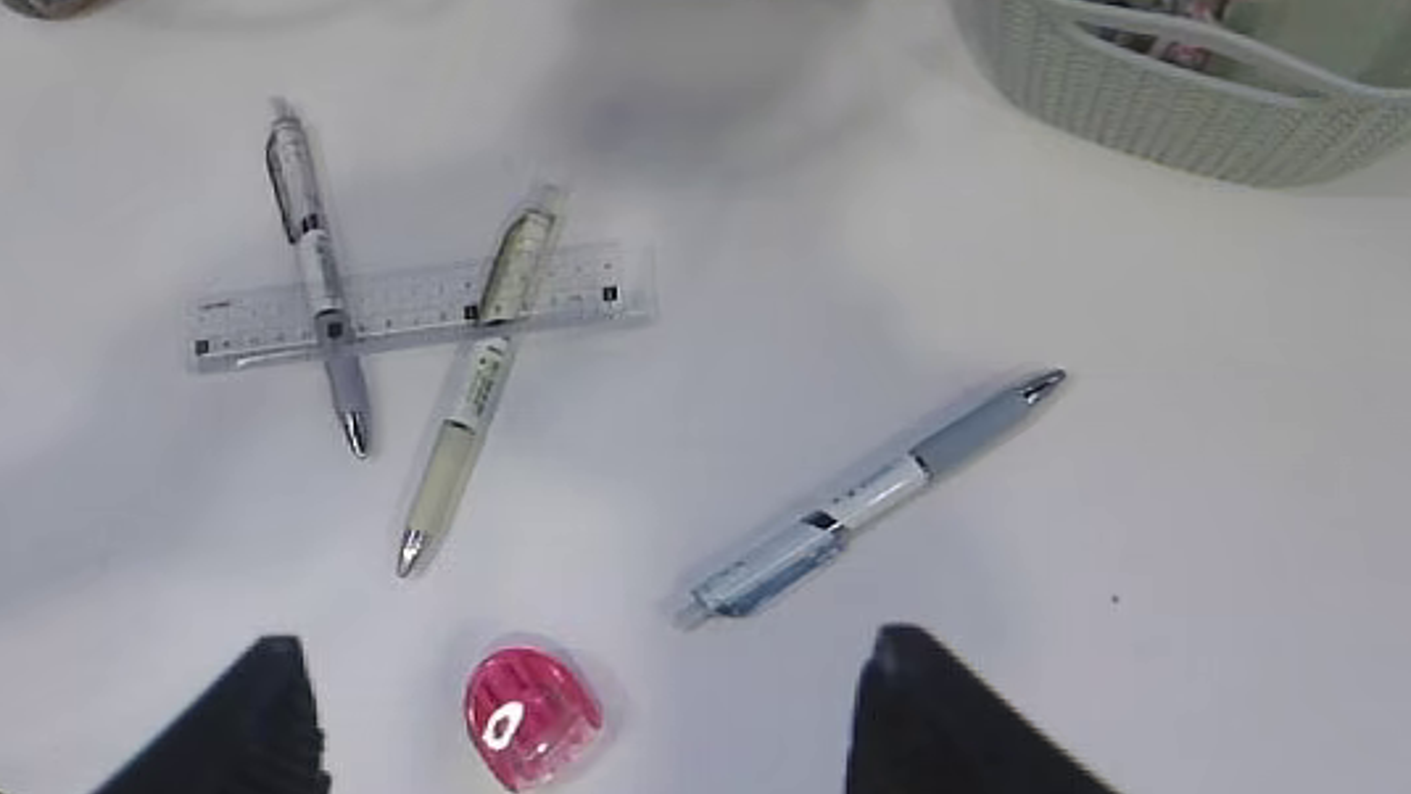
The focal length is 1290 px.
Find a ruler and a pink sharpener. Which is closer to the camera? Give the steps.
Ruler: pixel (597, 286), depth ≈ 45.5 cm
Pink sharpener: pixel (534, 716), depth ≈ 40.5 cm
Compare the depths: 40.5 < 45.5
Closer to the camera: pink sharpener
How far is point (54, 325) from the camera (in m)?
0.498
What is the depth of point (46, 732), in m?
0.452
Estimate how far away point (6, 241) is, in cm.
51.3
